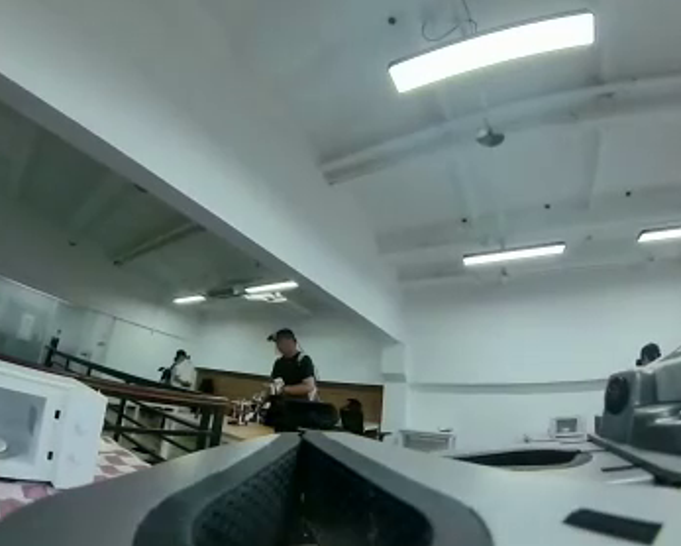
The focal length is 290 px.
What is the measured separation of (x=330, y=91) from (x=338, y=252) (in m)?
1.633

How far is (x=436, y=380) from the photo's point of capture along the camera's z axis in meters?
4.383

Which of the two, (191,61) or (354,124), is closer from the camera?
(191,61)

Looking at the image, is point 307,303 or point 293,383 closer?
point 293,383

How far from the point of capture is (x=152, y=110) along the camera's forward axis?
1.457 m

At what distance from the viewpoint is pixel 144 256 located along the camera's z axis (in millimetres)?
4767

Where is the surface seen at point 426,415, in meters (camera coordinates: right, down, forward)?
(1.373, 2.165, 4.300)

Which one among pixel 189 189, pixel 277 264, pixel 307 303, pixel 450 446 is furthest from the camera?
pixel 307 303

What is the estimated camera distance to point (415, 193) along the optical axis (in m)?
3.456

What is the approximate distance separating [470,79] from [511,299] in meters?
3.259

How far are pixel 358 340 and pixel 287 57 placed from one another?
428.2 cm

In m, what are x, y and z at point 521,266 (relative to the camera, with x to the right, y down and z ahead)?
(2.632, -0.113, 4.110)

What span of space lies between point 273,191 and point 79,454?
2268 mm

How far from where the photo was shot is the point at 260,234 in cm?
218.0

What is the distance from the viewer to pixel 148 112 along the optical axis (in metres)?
1.431

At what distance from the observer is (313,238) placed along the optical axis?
2.848 meters

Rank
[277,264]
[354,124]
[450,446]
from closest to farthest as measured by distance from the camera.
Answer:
1. [277,264]
2. [354,124]
3. [450,446]

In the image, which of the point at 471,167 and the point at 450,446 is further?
the point at 450,446

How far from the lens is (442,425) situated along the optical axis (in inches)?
163.10

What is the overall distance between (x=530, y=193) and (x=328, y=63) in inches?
102.01

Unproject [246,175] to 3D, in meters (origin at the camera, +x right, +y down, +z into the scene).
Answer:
(-0.707, -0.757, 2.147)

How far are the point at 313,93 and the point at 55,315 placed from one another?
549.4cm

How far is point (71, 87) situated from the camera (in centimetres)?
101.2
